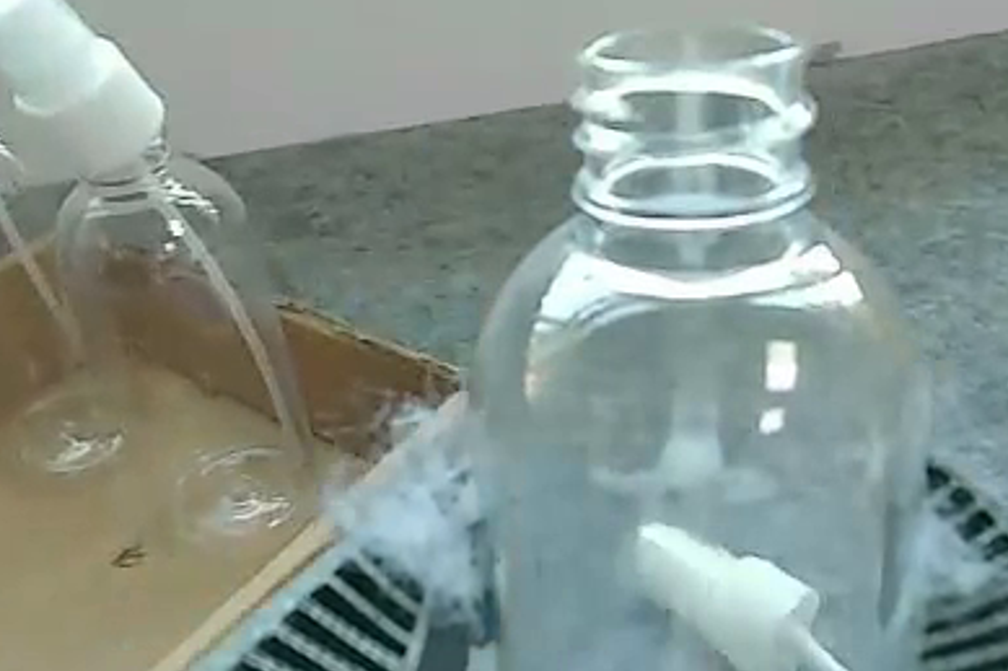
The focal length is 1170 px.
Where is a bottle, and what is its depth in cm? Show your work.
Pixel: (698, 477)
Edge pixels: (485, 484), (921, 484)
Span in pixels = 921 - 485 = 436 px
Physical span ≈ 4.2 cm
Depth = focal length · physical span / span in pixels = 1170 · 4.2 / 436 = 11.3 cm
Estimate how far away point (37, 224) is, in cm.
27.8
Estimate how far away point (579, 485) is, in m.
0.110
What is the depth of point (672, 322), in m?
0.107
